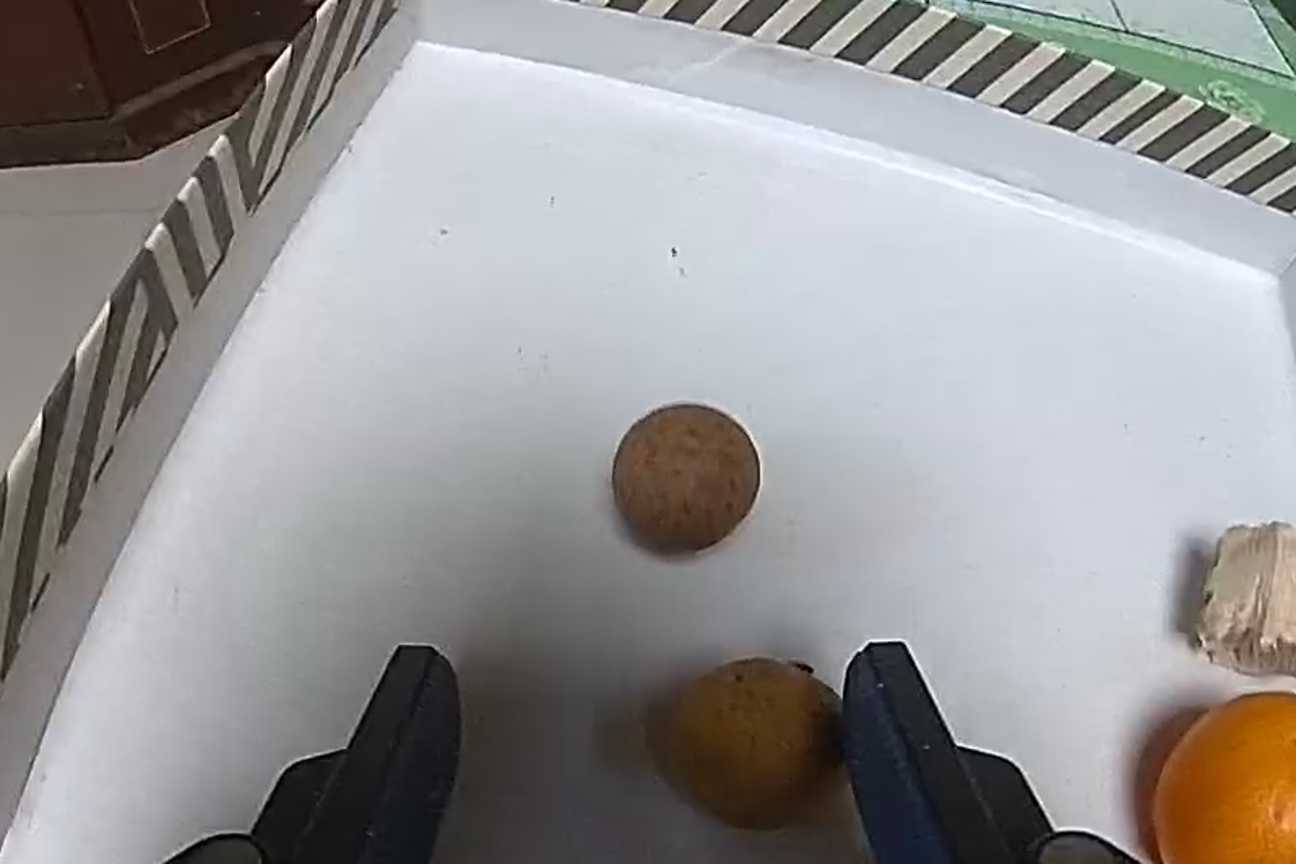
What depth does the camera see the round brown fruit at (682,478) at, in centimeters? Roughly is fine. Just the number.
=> 14
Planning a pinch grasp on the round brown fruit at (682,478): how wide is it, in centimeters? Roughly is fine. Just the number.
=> 2
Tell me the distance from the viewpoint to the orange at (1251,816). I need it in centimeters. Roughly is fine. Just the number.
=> 11
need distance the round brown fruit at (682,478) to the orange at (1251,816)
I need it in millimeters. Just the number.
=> 98
